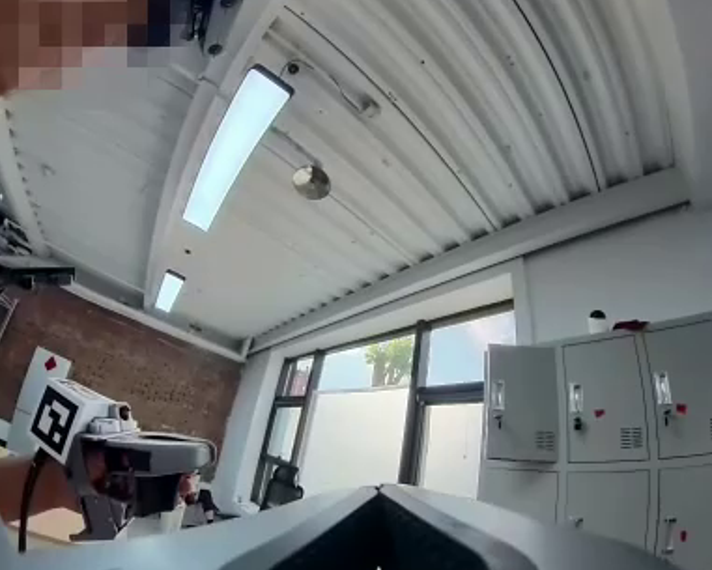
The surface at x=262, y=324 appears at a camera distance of 13 feet.
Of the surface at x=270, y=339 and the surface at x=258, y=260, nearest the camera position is the surface at x=258, y=260.
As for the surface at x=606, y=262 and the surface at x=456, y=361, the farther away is the surface at x=456, y=361.
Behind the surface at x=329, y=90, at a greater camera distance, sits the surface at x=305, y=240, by 3 feet.
